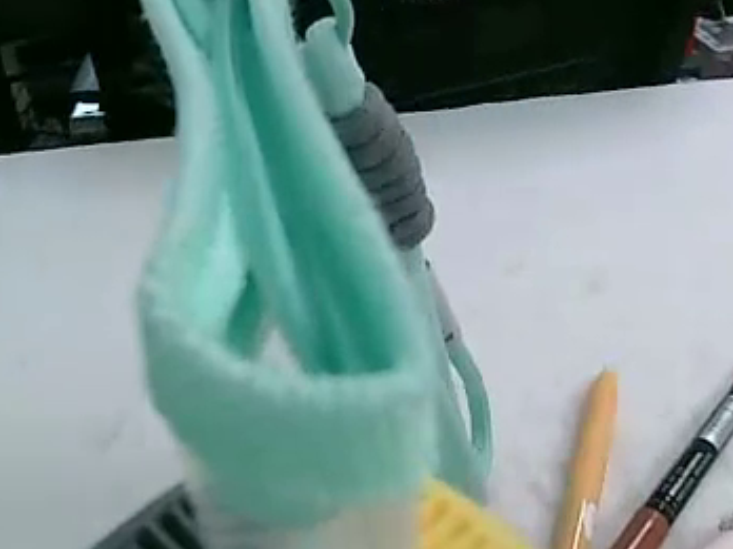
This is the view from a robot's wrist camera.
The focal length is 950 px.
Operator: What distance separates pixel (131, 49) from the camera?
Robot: The camera's distance to pixel (131, 49) comes out to 674 millimetres.
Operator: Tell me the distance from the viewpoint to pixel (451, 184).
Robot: Seen from the camera, pixel (451, 184) lies at a depth of 475 millimetres.
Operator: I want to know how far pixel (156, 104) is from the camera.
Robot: The distance from the camera to pixel (156, 104) is 706 millimetres.
